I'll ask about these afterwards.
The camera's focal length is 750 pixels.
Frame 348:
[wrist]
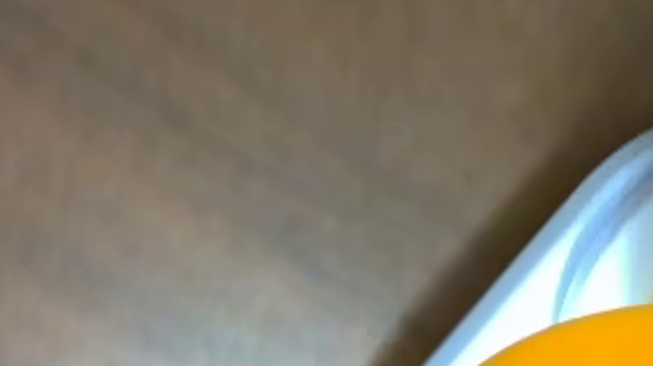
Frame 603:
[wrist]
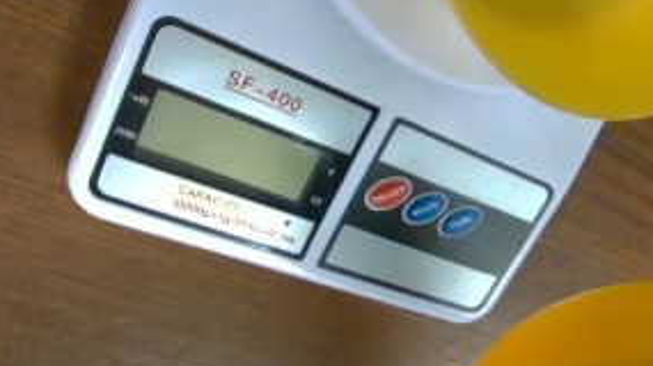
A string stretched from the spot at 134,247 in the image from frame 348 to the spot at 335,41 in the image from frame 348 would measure 89 mm.
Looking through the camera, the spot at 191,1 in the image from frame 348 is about 221 mm away.
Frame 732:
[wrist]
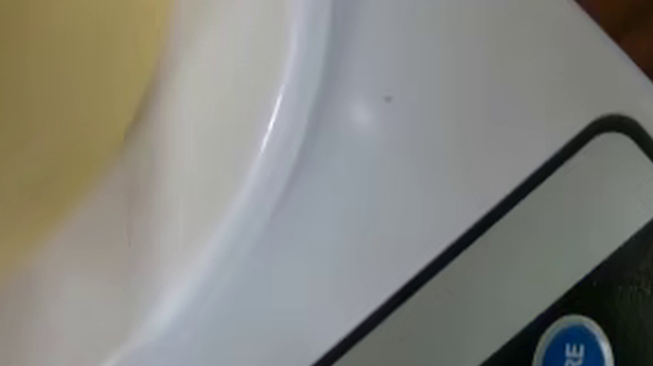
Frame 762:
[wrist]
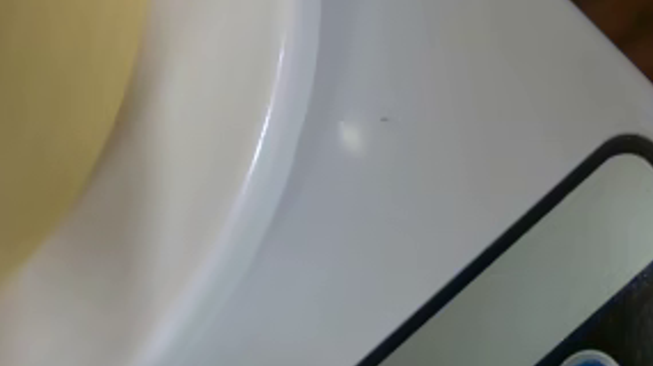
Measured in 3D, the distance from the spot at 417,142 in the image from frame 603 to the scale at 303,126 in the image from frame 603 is 37 mm.
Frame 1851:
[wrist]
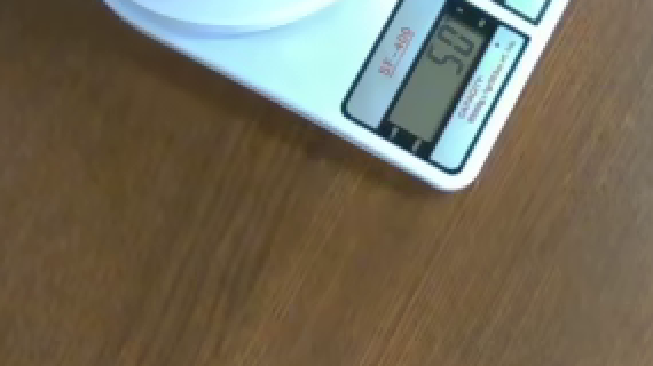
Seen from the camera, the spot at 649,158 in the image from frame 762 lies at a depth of 91 mm.
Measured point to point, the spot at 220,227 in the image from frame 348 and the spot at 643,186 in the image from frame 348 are 145 mm apart.
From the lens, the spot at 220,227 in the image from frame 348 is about 244 mm away.
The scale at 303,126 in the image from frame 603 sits 224 mm from the camera.
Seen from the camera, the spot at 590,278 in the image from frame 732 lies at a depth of 98 mm.
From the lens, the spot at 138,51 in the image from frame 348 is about 221 mm away.
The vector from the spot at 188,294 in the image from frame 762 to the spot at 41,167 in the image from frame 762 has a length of 23 mm.
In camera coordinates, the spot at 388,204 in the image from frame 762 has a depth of 97 mm.
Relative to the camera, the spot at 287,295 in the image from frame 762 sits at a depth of 99 mm.
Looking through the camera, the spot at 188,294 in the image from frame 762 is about 92 mm away.
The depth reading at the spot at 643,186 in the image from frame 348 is 251 mm.
